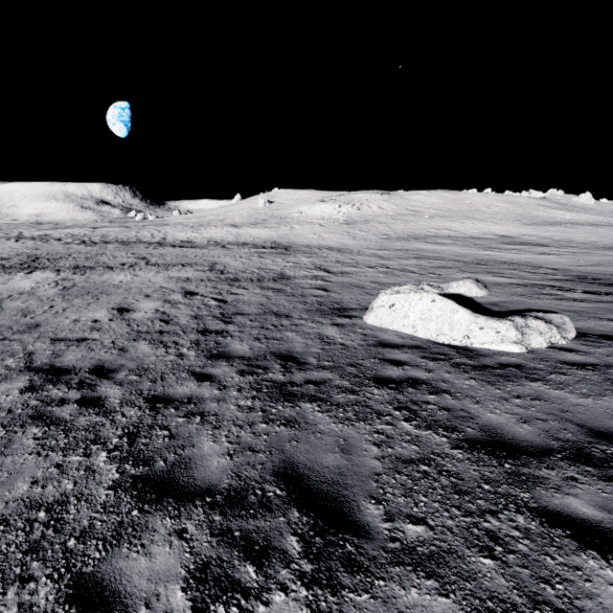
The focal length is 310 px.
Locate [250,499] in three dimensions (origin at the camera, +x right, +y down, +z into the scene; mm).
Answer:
(-589, 2028, 3221)

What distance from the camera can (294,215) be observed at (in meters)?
58.4

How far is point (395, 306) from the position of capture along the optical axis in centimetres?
934

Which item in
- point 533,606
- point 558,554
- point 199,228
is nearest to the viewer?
point 533,606

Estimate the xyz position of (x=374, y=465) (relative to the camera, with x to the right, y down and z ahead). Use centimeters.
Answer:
(81, 190, 367)

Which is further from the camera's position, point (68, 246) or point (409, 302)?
point (68, 246)

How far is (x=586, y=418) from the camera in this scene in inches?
175

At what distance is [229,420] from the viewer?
471 centimetres

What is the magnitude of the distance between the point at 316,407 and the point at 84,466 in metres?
3.17

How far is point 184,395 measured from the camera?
5.55 m

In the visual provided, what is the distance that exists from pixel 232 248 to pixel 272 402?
2883cm

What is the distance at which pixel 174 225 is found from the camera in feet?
198

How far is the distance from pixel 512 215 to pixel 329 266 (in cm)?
4561

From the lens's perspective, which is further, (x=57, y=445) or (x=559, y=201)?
(x=559, y=201)

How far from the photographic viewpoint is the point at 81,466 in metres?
3.79

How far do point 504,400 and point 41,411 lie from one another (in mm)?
7681

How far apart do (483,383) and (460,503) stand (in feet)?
10.2

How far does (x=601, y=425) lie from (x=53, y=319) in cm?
1476

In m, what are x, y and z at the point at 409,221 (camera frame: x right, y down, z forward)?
(16.40, -13.50, 48.81)

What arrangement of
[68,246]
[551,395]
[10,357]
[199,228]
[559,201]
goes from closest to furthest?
1. [551,395]
2. [10,357]
3. [68,246]
4. [199,228]
5. [559,201]

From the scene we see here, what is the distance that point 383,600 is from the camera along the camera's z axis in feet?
7.48

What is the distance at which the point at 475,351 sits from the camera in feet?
24.0

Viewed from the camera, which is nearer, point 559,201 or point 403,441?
point 403,441
